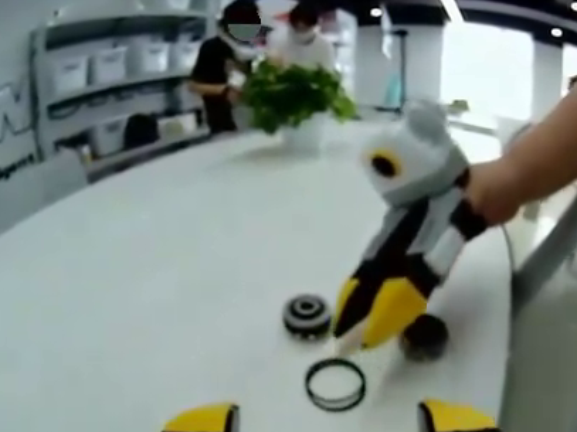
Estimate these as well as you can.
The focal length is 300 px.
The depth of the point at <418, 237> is 199 mm.
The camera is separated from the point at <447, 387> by 172 mm.
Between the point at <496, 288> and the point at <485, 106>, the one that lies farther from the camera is the point at <485, 106>.
